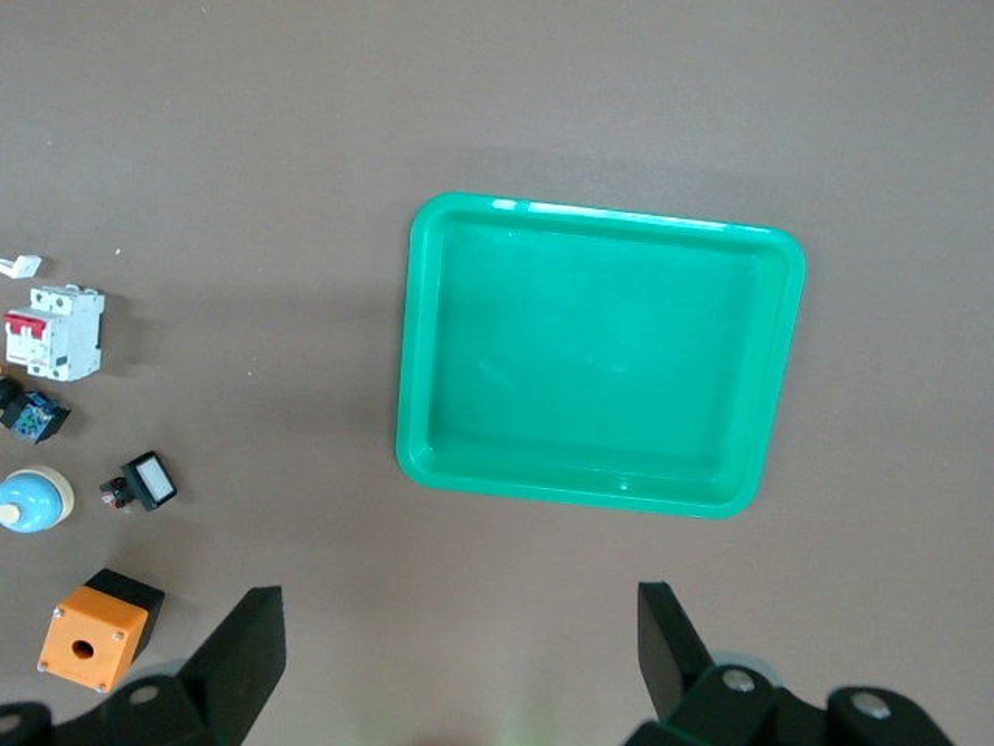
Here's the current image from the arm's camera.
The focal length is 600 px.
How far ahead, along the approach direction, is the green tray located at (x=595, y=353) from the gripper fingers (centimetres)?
39.0cm along the approach axis.
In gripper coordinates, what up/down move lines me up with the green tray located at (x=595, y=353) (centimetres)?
The gripper should go 3.5cm up.
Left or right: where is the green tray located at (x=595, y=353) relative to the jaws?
I'm going with right.
